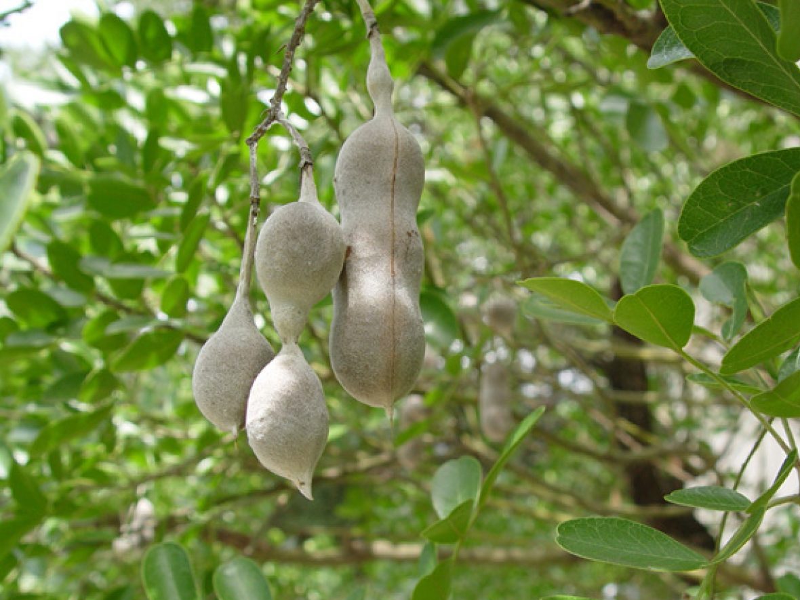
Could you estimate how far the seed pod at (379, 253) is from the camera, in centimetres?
31.6

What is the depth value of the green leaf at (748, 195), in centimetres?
29.8

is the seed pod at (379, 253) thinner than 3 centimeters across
yes

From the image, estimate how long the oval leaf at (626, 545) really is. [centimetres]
3.6

